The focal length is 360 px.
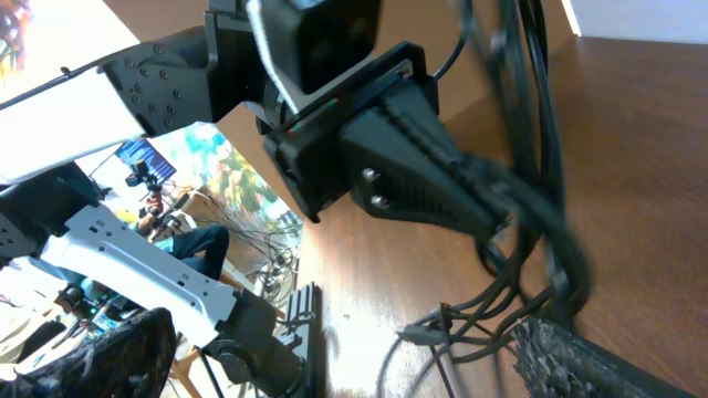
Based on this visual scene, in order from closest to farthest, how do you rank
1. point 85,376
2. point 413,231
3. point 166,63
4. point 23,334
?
point 85,376 < point 166,63 < point 413,231 < point 23,334

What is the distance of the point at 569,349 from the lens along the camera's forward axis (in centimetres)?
7.4

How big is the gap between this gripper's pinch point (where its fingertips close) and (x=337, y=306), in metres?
0.530

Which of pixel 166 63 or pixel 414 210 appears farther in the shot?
pixel 166 63

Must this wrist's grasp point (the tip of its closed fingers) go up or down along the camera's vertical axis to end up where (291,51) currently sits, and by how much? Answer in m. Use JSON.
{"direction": "up", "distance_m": 0.092}

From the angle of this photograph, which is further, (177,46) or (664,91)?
(664,91)

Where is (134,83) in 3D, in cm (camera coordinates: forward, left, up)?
(23.8, 14.5, 7.7)

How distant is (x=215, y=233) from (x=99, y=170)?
3.221ft

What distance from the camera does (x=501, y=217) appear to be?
145 millimetres

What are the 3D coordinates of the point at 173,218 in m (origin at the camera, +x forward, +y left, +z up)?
(2.204, 1.095, -0.124)

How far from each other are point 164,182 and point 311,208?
2565mm

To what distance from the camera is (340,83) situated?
184 mm

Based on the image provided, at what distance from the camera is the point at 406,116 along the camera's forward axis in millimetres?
165

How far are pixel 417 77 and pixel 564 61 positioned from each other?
0.770 metres

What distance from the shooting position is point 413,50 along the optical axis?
19.1 centimetres

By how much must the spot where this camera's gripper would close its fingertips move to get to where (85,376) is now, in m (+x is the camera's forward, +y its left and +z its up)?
(-0.031, 0.047, 0.003)

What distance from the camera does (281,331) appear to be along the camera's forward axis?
0.603 m

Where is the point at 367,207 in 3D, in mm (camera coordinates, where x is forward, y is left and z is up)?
(200, -9, -5)

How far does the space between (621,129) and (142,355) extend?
64.1 centimetres

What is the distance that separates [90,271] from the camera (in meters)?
0.378

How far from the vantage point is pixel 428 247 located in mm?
579

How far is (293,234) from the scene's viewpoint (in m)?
2.700

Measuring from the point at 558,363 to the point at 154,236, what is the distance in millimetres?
2270

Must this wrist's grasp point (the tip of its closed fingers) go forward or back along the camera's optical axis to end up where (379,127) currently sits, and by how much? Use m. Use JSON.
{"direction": "forward", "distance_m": 0.069}

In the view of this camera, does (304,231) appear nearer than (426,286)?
No

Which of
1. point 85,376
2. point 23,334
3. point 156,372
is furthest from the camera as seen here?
point 23,334

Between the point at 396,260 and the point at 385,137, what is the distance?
46.5 centimetres
